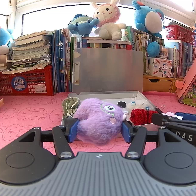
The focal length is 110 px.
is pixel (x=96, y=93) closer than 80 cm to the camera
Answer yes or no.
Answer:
Yes.
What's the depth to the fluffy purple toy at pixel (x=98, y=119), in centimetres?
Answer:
13.4 cm.
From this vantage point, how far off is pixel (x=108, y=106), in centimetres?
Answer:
15.2 cm.
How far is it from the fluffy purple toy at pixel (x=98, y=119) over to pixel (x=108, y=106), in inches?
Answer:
1.0 in.
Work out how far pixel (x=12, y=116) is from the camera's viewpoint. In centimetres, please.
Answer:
32.7 cm.
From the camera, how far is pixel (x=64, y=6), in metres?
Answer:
0.521 m.
